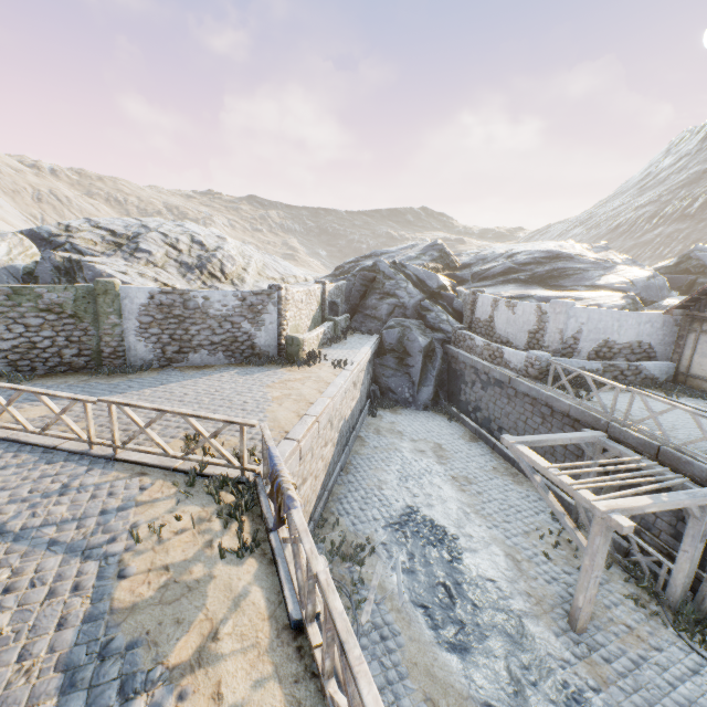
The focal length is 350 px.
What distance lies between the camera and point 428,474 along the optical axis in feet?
43.4

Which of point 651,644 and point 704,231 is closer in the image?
point 651,644

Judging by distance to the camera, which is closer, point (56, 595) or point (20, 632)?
point (20, 632)

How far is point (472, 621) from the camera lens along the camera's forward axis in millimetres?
7742

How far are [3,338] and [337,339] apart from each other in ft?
43.2

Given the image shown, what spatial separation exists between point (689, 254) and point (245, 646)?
126 ft

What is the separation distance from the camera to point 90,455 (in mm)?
7344

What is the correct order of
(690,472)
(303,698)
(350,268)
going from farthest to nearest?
(350,268), (690,472), (303,698)

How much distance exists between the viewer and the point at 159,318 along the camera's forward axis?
13.0 m

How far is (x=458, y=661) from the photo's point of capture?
6.94 m

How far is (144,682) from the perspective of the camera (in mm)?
3512

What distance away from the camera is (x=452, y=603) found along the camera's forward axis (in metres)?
8.13

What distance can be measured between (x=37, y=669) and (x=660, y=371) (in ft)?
62.5

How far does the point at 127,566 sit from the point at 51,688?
144cm

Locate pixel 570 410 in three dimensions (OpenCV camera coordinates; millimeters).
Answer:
(7306, 1915, 11898)

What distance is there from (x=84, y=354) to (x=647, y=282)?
32.1 metres

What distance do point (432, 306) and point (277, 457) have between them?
18.1m

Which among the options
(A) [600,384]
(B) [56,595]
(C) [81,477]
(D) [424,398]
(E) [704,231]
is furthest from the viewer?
(E) [704,231]

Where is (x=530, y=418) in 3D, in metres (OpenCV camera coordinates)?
(6.91, 2.52, 13.77)

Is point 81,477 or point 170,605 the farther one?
point 81,477

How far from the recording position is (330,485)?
11.7 m

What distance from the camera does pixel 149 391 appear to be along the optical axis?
10992 mm

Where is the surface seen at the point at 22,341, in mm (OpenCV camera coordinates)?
(-10888, -382, 11633)
